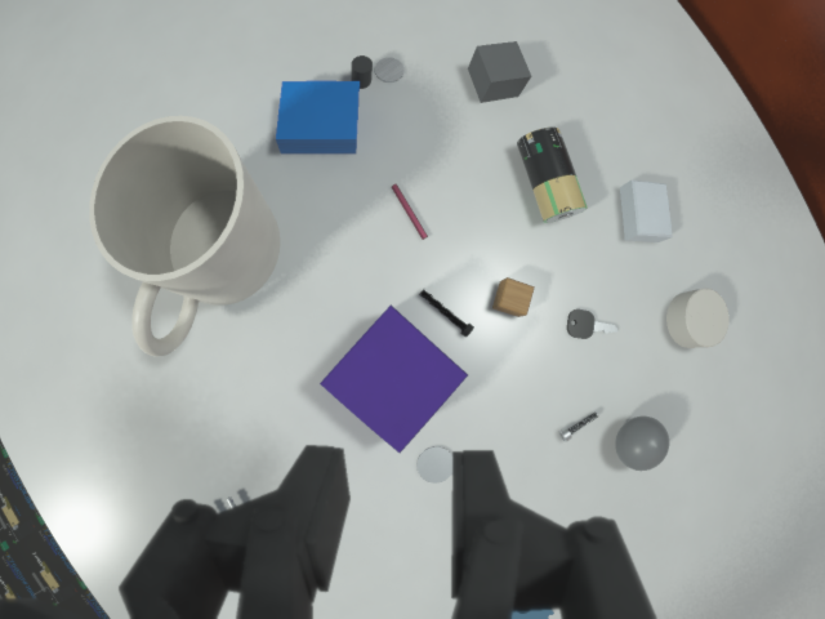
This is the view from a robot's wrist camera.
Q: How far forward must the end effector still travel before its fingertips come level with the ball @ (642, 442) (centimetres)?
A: 18.4cm.
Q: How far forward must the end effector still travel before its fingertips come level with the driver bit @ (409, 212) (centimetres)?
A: 25.7cm.
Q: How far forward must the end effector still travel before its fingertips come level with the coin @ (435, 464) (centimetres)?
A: 18.6cm.
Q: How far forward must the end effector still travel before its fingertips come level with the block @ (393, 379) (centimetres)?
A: 15.9cm.
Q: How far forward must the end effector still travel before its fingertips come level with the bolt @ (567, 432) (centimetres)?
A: 20.4cm.
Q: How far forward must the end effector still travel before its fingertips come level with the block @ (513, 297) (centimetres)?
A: 22.8cm.
